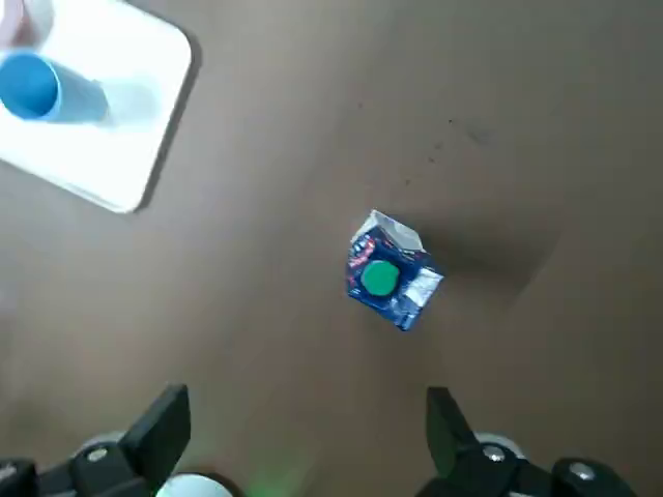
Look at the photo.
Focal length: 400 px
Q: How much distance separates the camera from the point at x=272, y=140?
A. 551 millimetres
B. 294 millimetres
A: A
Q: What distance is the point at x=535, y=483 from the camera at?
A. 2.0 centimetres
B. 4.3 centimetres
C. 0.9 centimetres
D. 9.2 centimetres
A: D
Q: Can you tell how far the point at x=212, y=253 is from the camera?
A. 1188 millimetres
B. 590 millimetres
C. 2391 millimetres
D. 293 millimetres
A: B
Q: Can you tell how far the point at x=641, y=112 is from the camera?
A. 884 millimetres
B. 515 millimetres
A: B
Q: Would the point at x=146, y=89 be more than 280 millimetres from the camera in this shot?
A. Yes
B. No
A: A
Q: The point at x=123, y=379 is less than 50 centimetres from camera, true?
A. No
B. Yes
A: A
